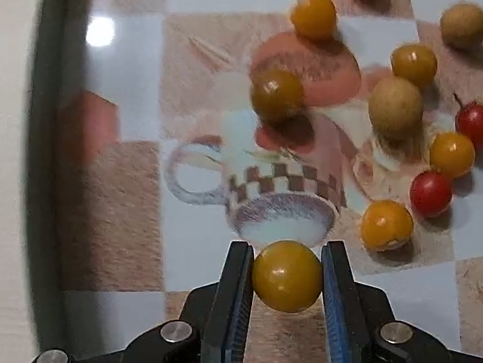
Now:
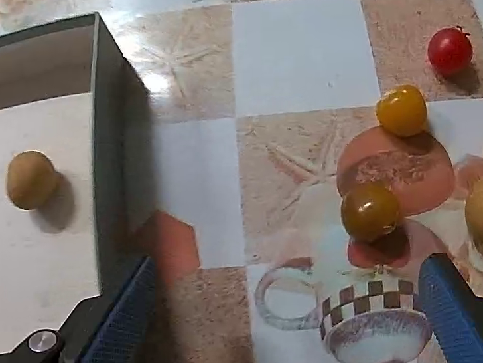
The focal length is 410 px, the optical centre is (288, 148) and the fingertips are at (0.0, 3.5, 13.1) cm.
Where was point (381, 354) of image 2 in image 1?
[284, 236]
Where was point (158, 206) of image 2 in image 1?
[86, 86]
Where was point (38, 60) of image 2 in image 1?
out of view
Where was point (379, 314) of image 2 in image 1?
[283, 195]
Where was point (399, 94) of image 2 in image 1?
out of view
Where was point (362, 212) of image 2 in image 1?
[267, 90]
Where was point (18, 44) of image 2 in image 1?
out of view
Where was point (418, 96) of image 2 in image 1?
[329, 4]
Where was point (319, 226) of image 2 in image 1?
[230, 109]
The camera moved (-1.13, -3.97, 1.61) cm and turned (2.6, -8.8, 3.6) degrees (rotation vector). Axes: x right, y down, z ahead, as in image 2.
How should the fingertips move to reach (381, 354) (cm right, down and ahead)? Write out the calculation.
Same point in image 1: (284, 236)
Lens distortion: too large to triangulate
Depth by eye ≈ 14.9 cm
Right of the camera ≈ 3.8 cm
Down from the camera ≈ 8.4 cm
Offset = (right, down, depth) - fingertips = (3.8, 8.4, 14.9) - (0.0, 3.5, 13.1) = (3.8, 4.9, 1.8) cm
If I closed now, would that point be between the fingertips? no
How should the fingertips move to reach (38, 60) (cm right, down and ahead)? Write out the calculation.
Same point in image 1: out of view, so can't triangulate
Depth by eye ≈ 17.3 cm
Right of the camera ≈ -12.4 cm
Down from the camera ≈ -4.4 cm
Offset = (right, down, depth) - fingertips = (-12.4, -4.4, 17.3) - (0.0, 3.5, 13.1) = (-12.4, -7.9, 4.2) cm
If I closed now, would that point be between the fingertips? no
